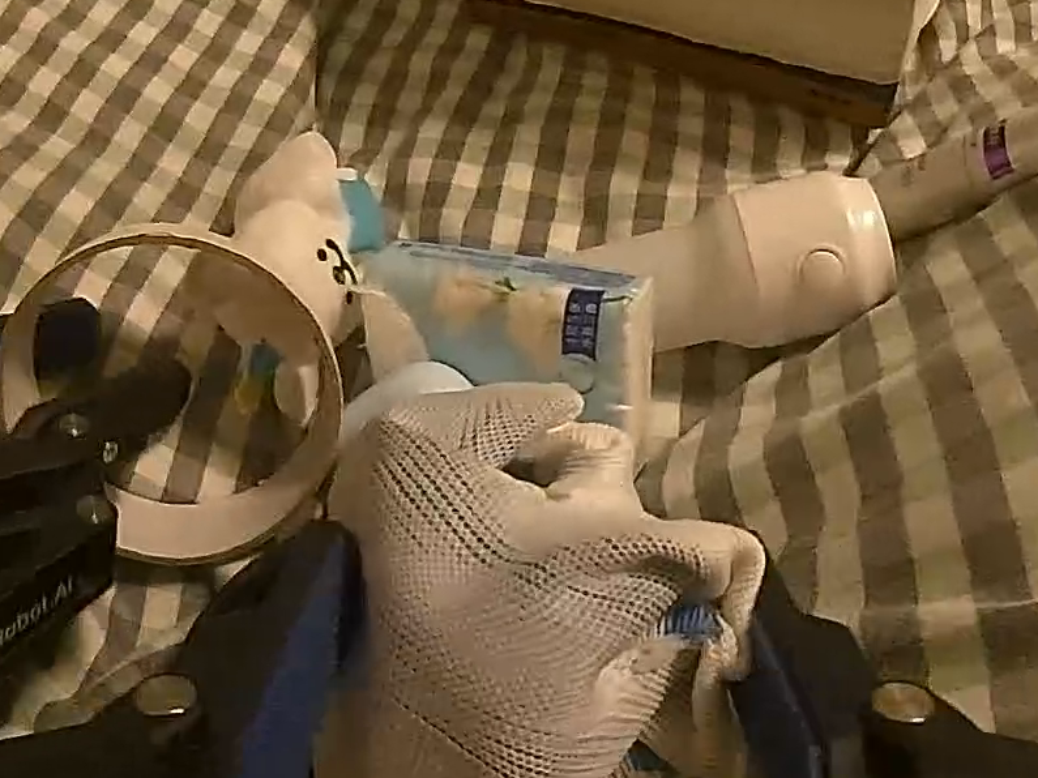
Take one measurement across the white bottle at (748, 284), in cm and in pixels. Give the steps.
Real size ≈ 3.9 cm
Edges: (715, 202), (773, 346)
Size in the image = √((773 − 715)² + (346 − 202)²) = 155 px
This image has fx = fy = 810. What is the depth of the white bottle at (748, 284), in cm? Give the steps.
Depth = focal length × real size / size in the image = 810 × 3.9 / 155 = 20.4 cm
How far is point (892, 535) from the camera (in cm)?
12.0
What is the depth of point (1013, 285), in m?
0.145
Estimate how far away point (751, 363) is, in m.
0.208
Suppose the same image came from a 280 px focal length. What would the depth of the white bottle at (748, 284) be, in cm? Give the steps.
Depth = focal length × real size / size in the image = 280 × 3.9 / 155 = 7.0 cm
